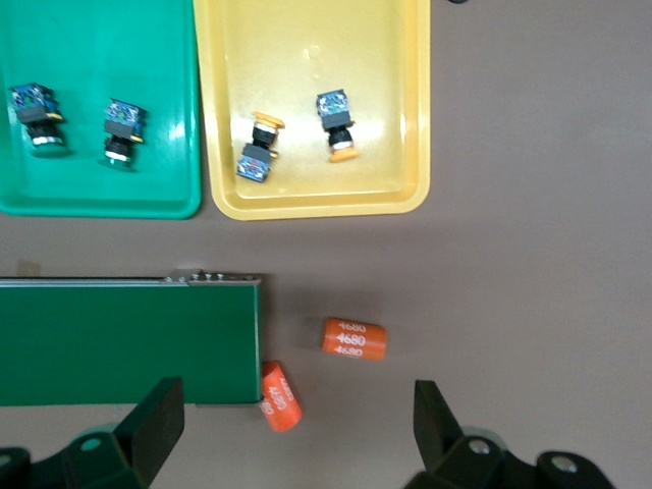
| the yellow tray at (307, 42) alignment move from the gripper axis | 1 cm left, then 27 cm up |
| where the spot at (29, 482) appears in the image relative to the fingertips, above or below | below |
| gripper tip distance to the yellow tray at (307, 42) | 43 cm |
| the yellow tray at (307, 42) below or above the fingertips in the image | above |
